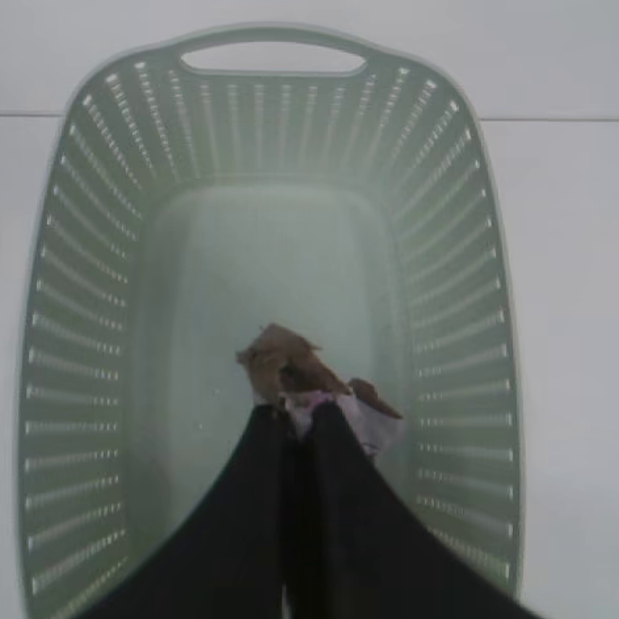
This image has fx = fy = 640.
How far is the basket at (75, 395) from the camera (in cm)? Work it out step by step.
True span ≈ 16.1 cm
Opposite edges: (22, 337), (506, 301)
Apparent span = √((506 - 22)² + (337 - 301)²) = 485 px
Distance = focal length · true span / apparent span = 640 · 16.1 / 485 = 21.2 cm
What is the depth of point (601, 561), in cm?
28.7
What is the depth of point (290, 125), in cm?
27.7
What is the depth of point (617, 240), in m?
0.324
